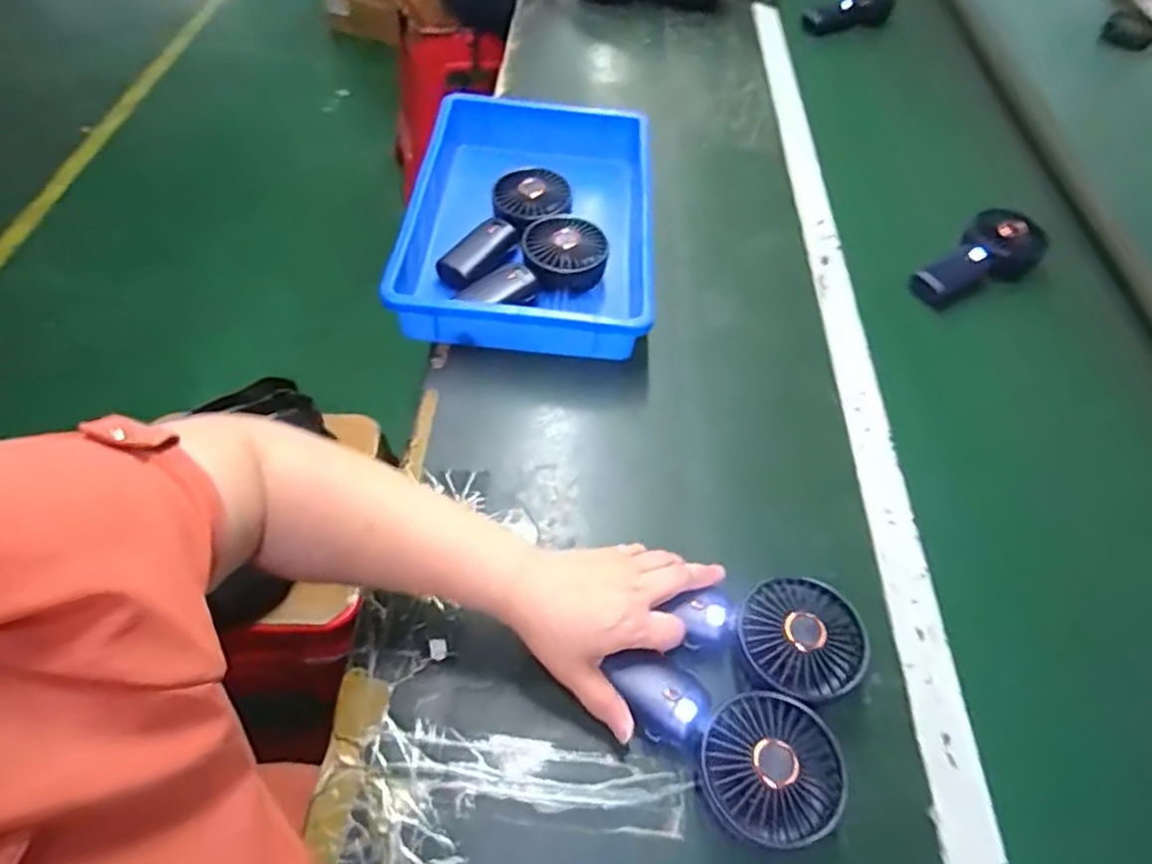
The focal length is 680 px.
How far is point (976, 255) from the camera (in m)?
0.749
